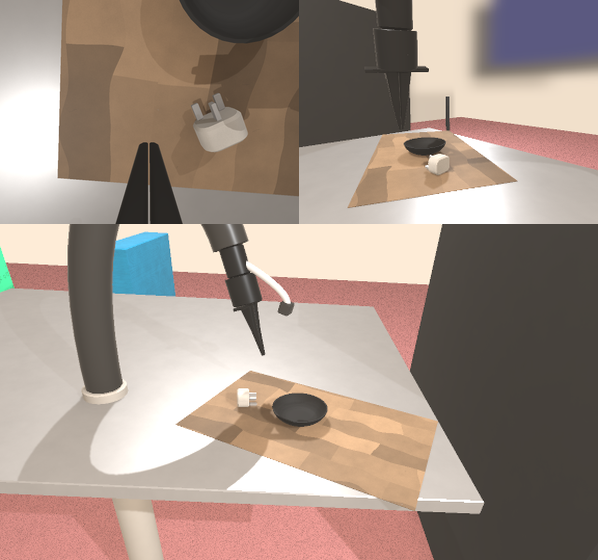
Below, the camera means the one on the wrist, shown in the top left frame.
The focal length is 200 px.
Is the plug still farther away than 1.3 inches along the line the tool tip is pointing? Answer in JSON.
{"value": true}
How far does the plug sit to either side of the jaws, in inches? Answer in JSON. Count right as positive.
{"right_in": 2.3}
